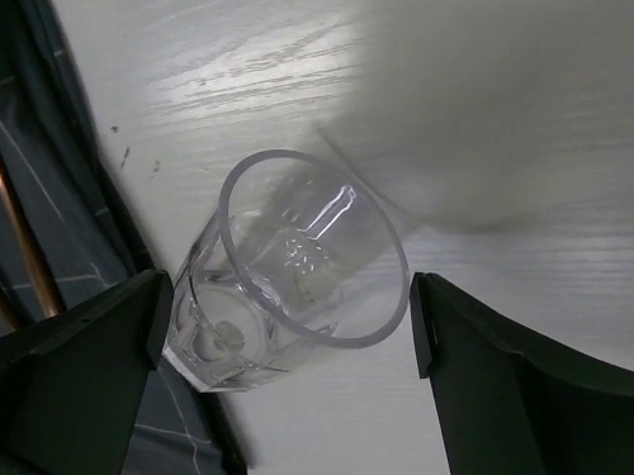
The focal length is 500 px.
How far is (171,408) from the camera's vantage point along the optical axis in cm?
23.8

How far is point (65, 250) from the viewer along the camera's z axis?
221 millimetres

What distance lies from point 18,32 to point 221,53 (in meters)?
0.079

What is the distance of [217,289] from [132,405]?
5.5 centimetres

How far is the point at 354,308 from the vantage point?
7.14 inches

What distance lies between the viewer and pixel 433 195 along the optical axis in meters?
0.158

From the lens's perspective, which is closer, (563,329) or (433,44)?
(433,44)

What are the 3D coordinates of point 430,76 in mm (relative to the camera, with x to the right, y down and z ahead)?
(33, -46, 142)

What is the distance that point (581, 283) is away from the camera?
15.5 cm

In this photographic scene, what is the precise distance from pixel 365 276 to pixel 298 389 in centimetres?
7.2

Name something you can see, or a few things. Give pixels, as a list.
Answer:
- clear glass [291,281]

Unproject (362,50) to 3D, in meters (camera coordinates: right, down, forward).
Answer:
(0.013, -0.055, 0.145)

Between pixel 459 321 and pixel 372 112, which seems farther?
pixel 372 112

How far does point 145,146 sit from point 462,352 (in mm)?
137

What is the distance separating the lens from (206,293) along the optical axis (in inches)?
6.92

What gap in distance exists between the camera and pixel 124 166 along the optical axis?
19.3 cm

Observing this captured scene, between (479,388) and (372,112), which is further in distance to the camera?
(372,112)

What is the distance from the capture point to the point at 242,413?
0.238 m
